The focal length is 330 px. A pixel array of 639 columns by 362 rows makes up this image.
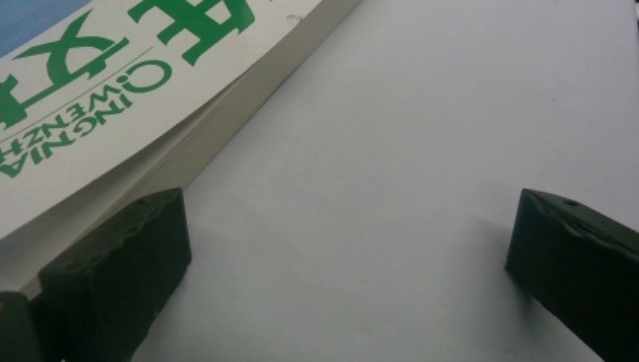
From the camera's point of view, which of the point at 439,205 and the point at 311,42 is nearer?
the point at 439,205

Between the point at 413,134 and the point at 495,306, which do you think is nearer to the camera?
the point at 495,306

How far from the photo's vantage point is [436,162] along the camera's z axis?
0.353 ft

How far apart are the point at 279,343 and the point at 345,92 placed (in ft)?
0.29

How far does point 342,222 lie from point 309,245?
12 mm

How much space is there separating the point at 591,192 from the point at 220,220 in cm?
11.8

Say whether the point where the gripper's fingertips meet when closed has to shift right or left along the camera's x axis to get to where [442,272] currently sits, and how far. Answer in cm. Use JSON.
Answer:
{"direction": "right", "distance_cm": 2.6}

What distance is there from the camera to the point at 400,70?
129 millimetres

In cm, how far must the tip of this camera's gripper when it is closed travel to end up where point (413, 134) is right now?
3.4

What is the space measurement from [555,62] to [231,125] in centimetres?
12.9

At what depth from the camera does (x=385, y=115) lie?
11.8cm

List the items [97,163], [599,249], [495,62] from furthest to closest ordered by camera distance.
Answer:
[495,62], [97,163], [599,249]

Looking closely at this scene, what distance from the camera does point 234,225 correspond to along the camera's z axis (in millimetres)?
99

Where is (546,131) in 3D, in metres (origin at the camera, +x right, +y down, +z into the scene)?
(0.081, -0.018, 0.115)

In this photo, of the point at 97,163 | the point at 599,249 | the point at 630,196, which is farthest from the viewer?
the point at 630,196

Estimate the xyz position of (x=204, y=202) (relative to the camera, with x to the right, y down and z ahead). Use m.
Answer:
(-0.036, 0.007, 0.102)

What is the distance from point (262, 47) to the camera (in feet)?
0.36

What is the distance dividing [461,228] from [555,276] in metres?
0.03

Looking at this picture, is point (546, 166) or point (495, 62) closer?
point (546, 166)

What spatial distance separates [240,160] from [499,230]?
84mm

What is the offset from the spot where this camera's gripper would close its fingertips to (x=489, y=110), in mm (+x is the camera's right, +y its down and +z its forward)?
(54, -34, 7)

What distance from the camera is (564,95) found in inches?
4.84

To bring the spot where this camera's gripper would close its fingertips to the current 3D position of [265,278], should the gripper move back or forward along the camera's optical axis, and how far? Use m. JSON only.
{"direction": "back", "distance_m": 0.021}

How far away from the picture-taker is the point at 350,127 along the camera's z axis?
0.381ft

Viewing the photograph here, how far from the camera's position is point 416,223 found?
98 mm

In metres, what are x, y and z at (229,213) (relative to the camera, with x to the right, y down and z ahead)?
(-0.027, 0.010, 0.101)

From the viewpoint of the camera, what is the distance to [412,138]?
0.11 meters
